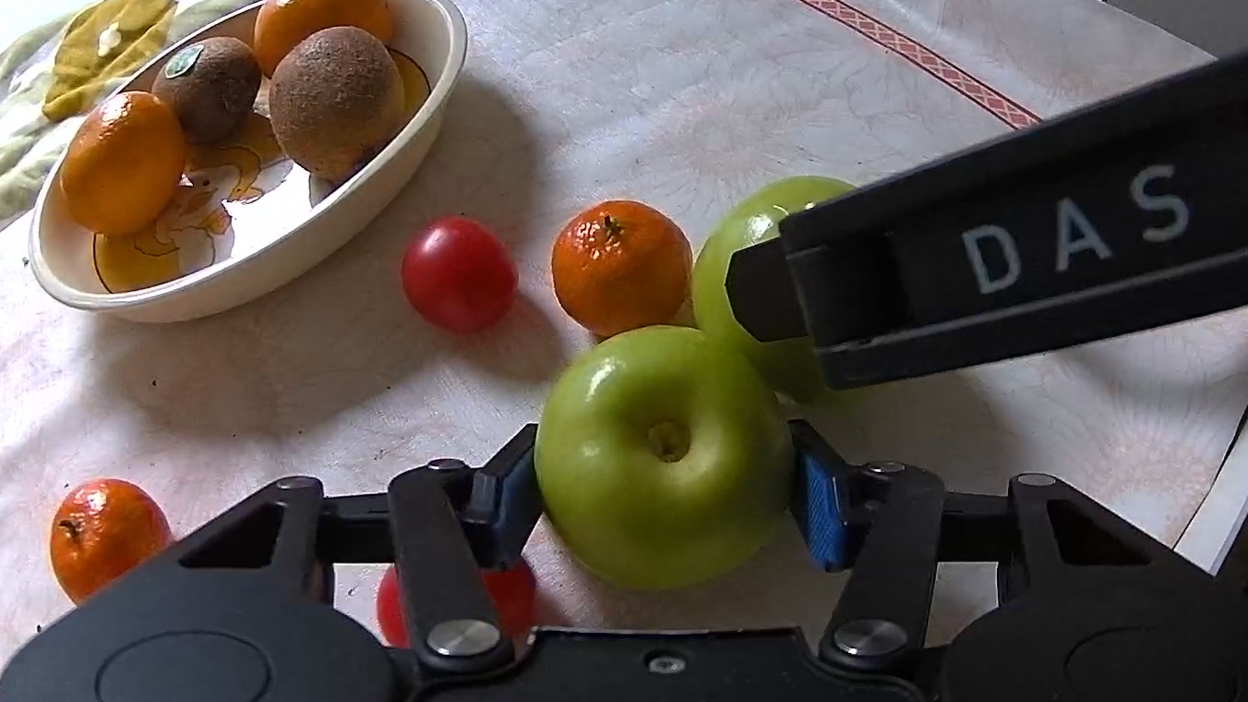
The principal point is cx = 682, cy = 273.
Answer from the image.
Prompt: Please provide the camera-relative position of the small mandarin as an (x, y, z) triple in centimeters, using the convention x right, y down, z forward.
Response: (-13.9, 6.3, 12.1)

